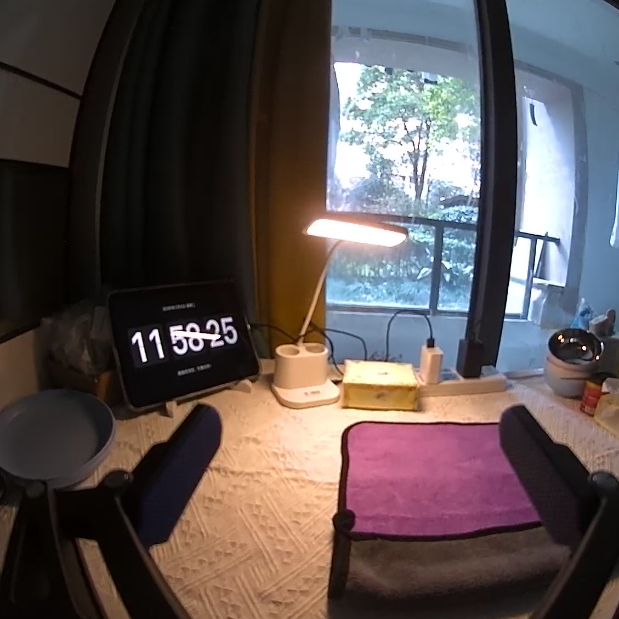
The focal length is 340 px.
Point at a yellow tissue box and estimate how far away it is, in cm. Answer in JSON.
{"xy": [370, 384], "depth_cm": 50.4}
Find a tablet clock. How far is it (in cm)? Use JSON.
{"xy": [182, 341], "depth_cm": 47.3}
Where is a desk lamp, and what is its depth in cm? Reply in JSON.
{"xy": [300, 384], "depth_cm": 53.9}
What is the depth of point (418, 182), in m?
0.76
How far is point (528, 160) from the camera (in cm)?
200.5
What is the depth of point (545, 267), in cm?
222.9
